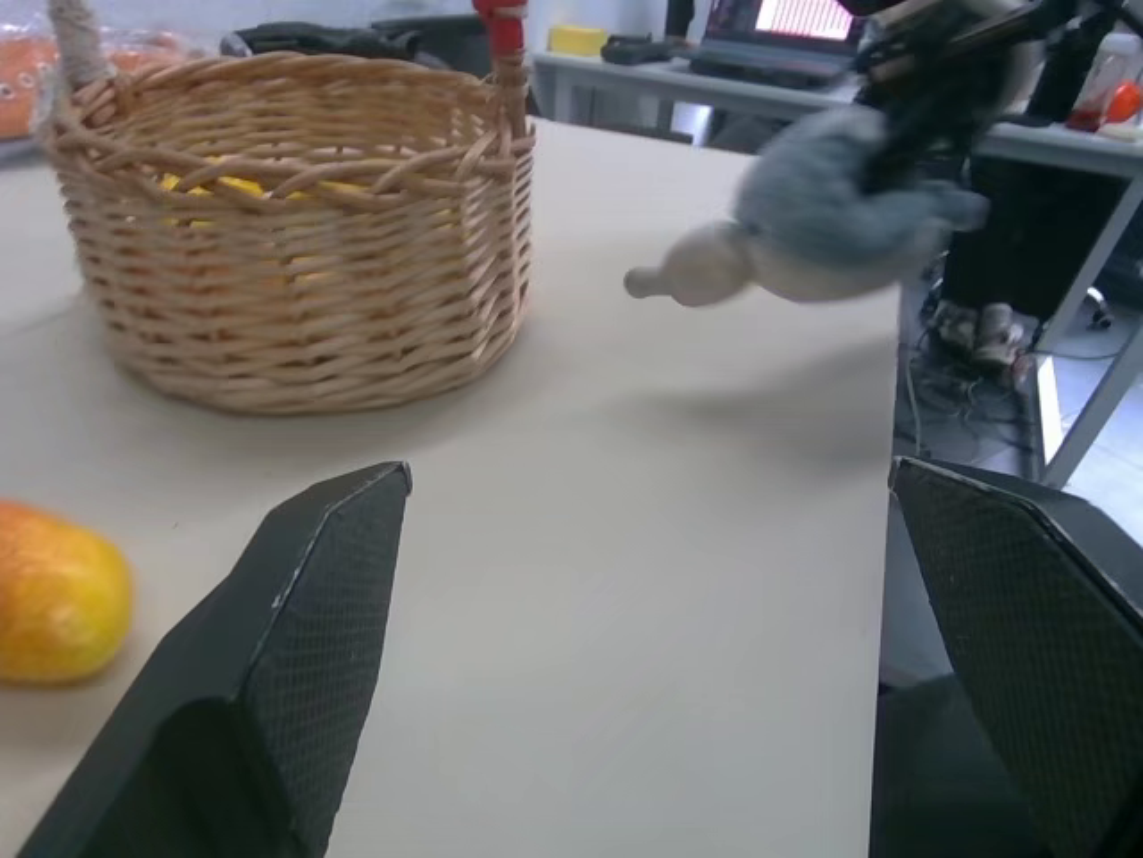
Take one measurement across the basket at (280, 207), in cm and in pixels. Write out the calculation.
Physical size ~ 17.6 cm
Endpoints: (66, 207), (529, 207)
Size in the image = 529 - 66 = 463 px
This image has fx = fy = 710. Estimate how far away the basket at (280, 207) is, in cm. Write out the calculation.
Depth = focal length * physical size / size in the image = 710 * 17.6 / 463 = 27.0 cm
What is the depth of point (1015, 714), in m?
0.074
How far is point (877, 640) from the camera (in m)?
0.226
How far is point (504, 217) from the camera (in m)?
0.287
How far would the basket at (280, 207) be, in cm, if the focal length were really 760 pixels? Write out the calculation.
Depth = focal length * physical size / size in the image = 760 * 17.6 / 463 = 28.9 cm
